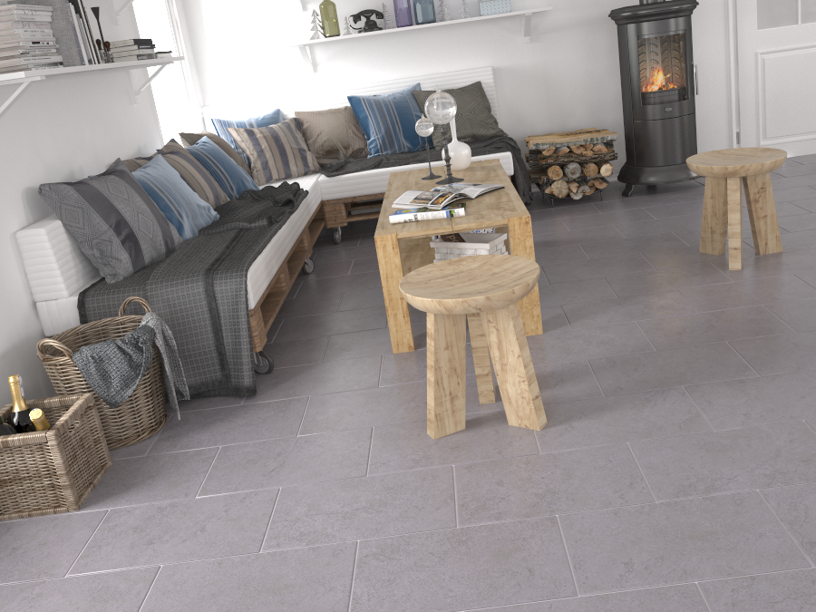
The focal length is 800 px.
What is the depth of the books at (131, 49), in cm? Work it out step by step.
Endpoints: (110, 51), (154, 49)
Actual size ≈ 21.3 cm
Apparent size = sqrt((154 - 110)^2 + (51 - 49)^2) = 44 px
Distance = focal length * actual size / apparent size = 800 * 21.3 / 44 = 387.3 cm
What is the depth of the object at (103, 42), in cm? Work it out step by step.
Endpoints: (94, 6), (109, 61)
Actual size ≈ 26.4 cm
Apparent size = sqrt((109 - 94)^2 + (61 - 6)^2) = 57 px
Distance = focal length * actual size / apparent size = 800 * 26.4 / 57 = 370.5 cm
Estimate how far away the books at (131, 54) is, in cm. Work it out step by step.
Endpoints: (108, 56), (156, 53)
Actual size ≈ 23.5 cm
Apparent size = sqrt((156 - 108)^2 + (56 - 53)^2) = 48 px
Distance = focal length * actual size / apparent size = 800 * 23.5 / 48 = 391.7 cm
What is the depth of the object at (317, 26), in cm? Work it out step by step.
Endpoints: (315, 9), (313, 40)
Actual size ≈ 20.5 cm
Apparent size = sqrt((315 - 313)^2 + (40 - 9)^2) = 31 px
Distance = focal length * actual size / apparent size = 800 * 20.5 / 31 = 529.0 cm
